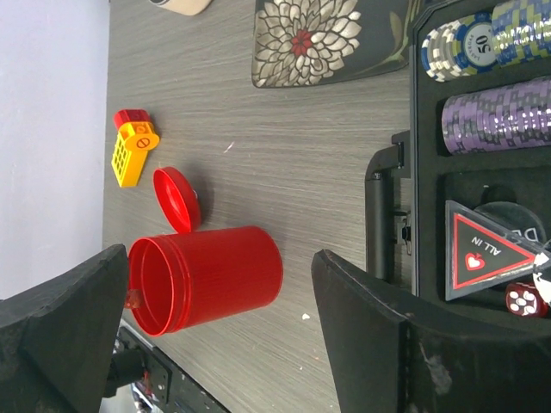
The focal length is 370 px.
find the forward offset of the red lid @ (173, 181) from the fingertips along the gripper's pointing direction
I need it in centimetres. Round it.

About 28 centimetres

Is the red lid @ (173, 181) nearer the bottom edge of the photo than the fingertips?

No

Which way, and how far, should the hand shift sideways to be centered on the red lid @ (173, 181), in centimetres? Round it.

7 centimetres to the left

